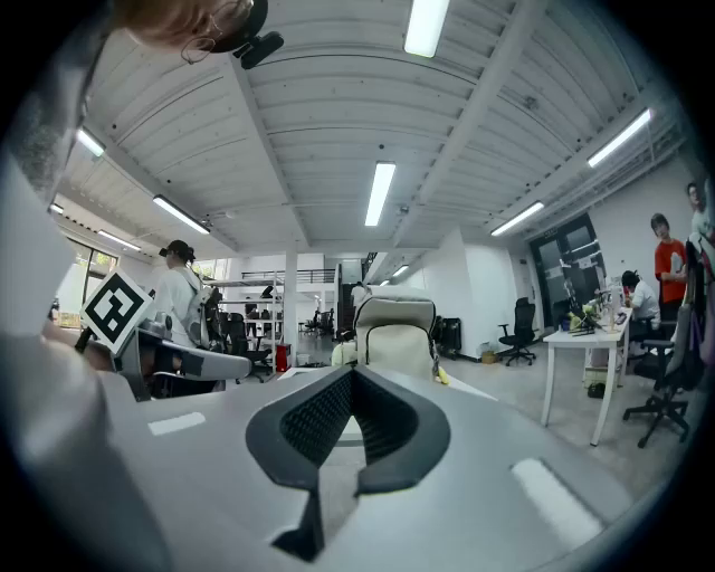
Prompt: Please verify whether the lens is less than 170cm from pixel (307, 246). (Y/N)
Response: N

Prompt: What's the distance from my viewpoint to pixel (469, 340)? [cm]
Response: It's about 281.4cm away.

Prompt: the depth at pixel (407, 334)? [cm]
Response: Maybe 57.9cm.

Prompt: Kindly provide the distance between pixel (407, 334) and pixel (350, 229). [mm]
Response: Roughly 3184mm in a straight line.

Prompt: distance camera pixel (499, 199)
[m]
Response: About 2.272m from the camera.

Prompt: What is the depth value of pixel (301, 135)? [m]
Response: Estimated at 1.388m.

